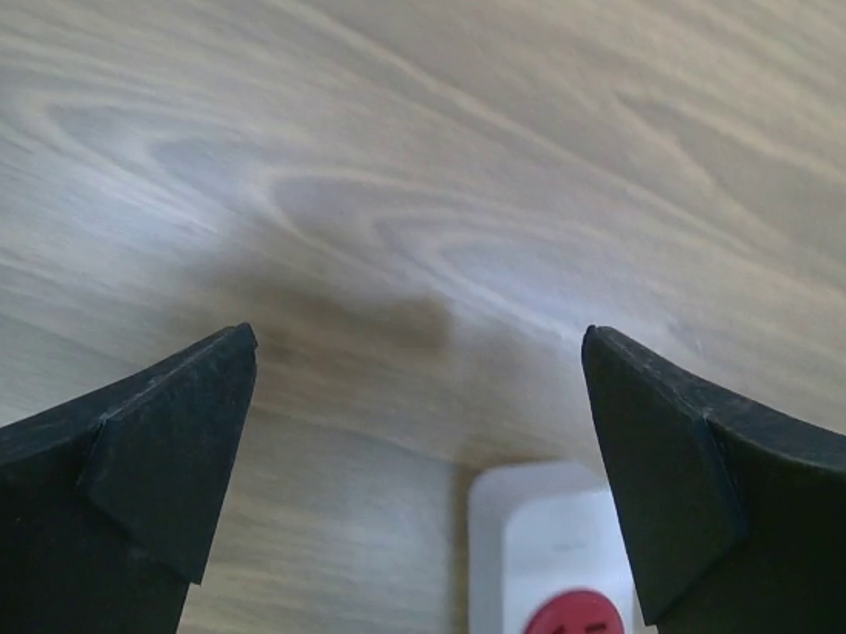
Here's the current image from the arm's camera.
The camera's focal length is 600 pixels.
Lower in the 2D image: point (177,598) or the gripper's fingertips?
Point (177,598).

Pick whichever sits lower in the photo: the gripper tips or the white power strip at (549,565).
The white power strip at (549,565).

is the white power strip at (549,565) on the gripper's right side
Yep.

